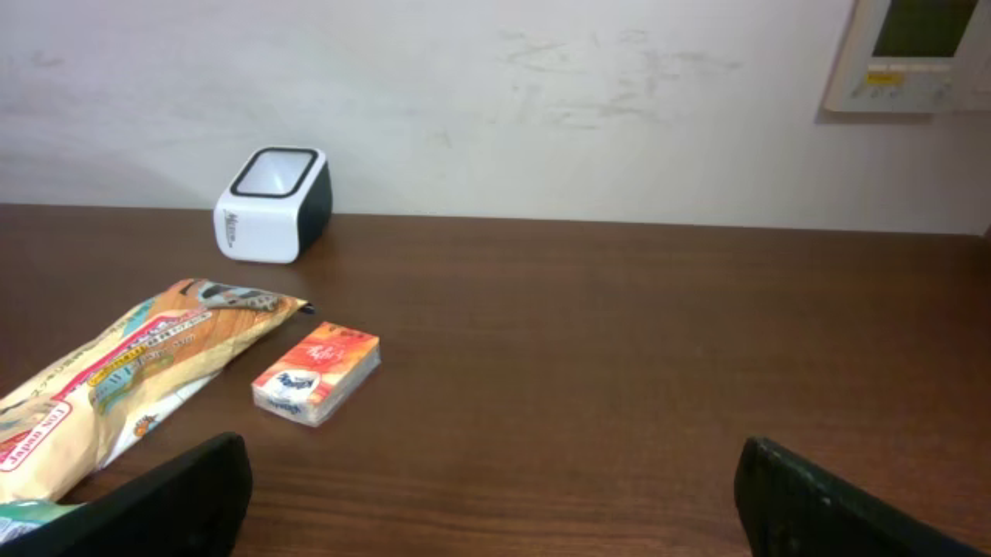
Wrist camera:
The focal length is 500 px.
Prompt: In this image, how far are the gripper's fingertips from the packet at column 84, row 409 (cm)?
Response: Approx. 29.7 centimetres

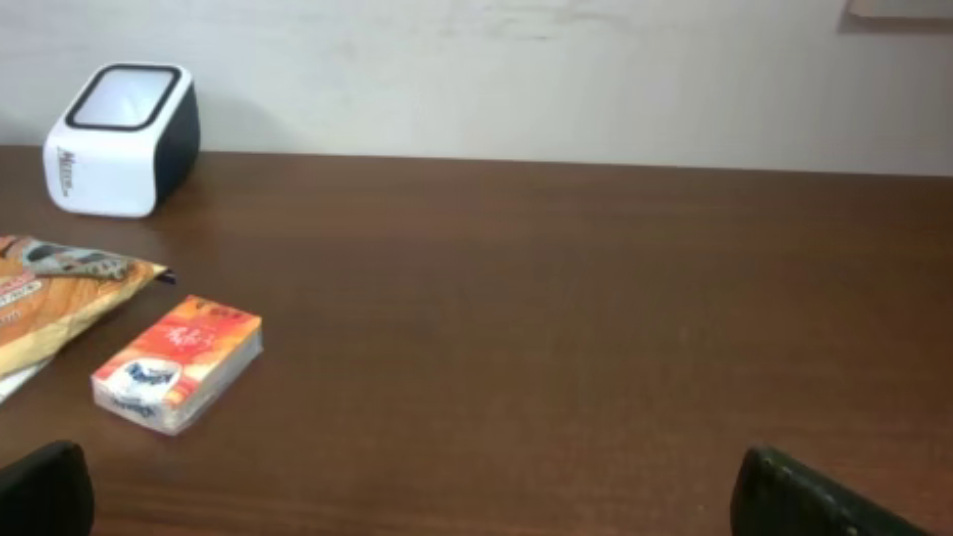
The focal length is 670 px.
Prompt: In this image, how far are the gripper's fingertips from the packet at column 9, row 305 (cm)?
Response: Approx. 32.5 centimetres

